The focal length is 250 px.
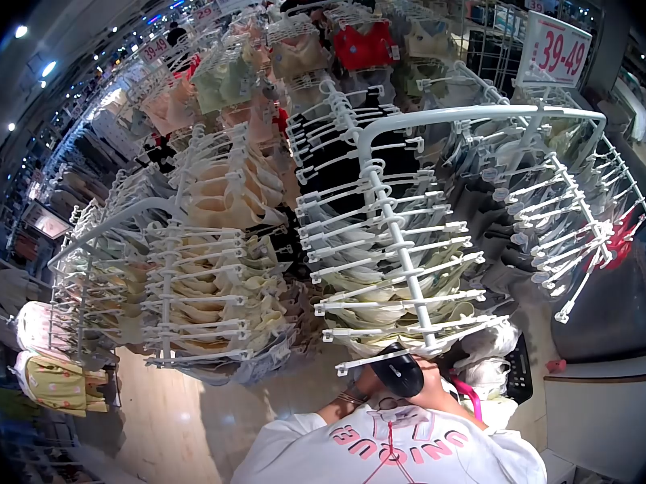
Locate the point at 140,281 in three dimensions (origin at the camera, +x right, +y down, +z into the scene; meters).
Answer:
(-0.542, 0.113, 0.585)

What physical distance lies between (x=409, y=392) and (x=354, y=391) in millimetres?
155

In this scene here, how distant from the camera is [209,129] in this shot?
4.663 ft

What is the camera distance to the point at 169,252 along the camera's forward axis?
40.9 centimetres

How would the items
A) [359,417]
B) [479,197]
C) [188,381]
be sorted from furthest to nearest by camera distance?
[188,381], [479,197], [359,417]

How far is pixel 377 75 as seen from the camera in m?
1.228

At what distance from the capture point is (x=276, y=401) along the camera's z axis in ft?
4.404

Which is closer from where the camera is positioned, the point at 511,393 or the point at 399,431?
the point at 399,431

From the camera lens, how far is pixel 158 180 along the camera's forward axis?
689 mm

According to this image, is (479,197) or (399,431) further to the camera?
(479,197)

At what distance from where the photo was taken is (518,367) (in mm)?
817

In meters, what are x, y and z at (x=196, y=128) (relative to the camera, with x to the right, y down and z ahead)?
(-0.354, -0.319, 0.577)

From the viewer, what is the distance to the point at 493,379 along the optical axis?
80.0 centimetres

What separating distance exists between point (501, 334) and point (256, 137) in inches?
61.56

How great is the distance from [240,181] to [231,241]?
0.521 ft

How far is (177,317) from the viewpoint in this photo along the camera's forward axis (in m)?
0.496

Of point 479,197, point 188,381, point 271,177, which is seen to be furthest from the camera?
point 188,381

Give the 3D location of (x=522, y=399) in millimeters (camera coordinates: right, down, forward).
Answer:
(926, 723, 689)

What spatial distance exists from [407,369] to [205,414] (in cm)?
177.9

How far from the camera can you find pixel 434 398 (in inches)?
13.44

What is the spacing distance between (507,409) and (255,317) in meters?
1.066

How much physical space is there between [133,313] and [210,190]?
44.8cm
